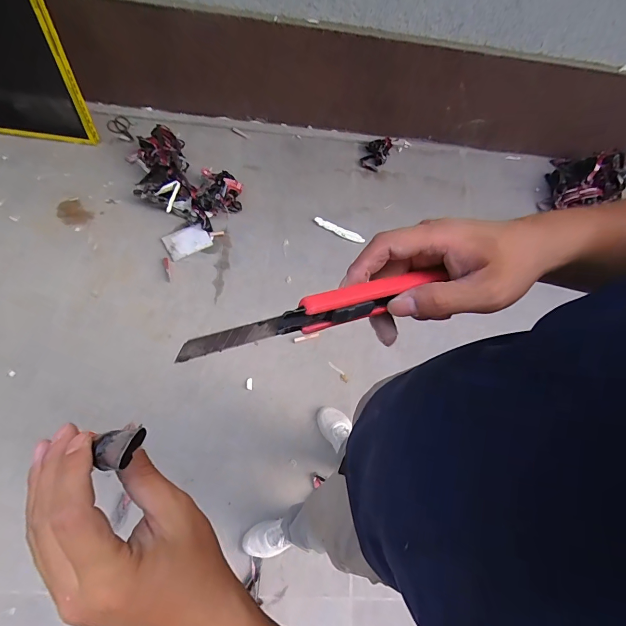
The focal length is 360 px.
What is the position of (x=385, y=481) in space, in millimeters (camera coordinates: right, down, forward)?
(80, 187, 400)

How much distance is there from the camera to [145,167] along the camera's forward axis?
1714mm

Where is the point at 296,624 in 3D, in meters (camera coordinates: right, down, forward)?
(-0.054, 1.017, 1.174)

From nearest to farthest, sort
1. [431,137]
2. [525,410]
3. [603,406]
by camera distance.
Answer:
[603,406] → [525,410] → [431,137]

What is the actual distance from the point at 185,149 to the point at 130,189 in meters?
0.321

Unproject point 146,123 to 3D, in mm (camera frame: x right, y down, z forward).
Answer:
(-831, -948, 1801)

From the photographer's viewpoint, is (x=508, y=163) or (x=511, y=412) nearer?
(x=511, y=412)

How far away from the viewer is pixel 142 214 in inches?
64.74

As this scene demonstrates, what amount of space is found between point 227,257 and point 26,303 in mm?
857

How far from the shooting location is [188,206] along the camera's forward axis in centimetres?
163.5

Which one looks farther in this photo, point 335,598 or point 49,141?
point 49,141

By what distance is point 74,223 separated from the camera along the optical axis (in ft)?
5.314

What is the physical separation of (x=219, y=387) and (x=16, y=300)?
947 mm

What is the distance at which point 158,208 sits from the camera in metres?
1.626

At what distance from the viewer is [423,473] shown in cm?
31.4

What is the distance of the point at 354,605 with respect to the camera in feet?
3.941

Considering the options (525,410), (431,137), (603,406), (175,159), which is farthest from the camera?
(431,137)

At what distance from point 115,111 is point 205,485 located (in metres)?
1.889

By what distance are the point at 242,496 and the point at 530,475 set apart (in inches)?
49.41

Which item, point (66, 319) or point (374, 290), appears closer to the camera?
point (374, 290)

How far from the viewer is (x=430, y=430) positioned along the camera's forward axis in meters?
0.328

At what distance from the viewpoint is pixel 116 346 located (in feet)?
4.507

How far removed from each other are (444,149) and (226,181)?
114.1 cm
